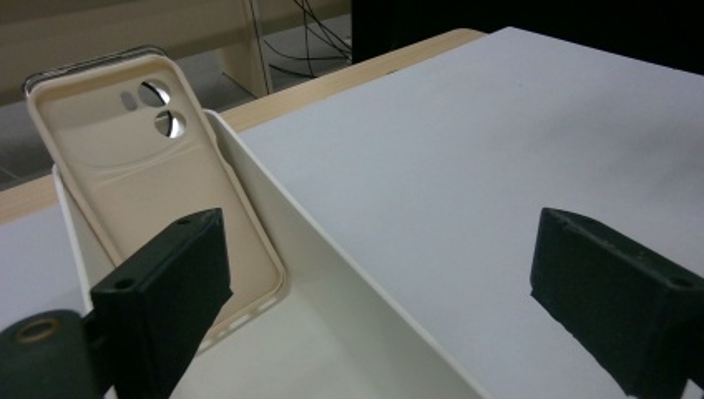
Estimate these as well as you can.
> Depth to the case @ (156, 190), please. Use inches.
8.6in
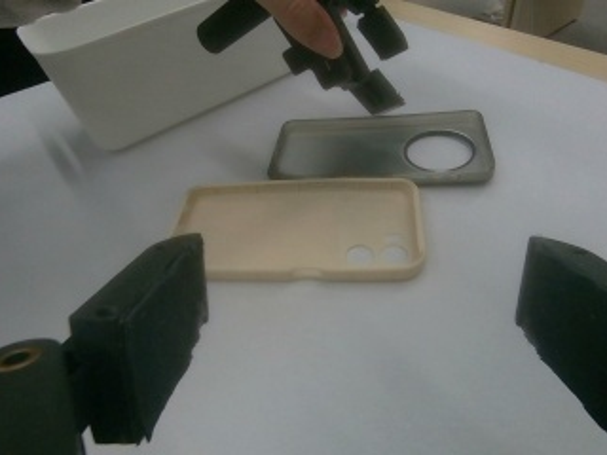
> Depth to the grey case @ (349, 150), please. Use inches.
12.9in
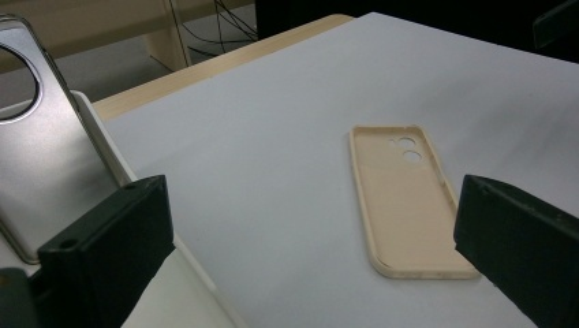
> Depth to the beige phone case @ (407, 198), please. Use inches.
10.6in
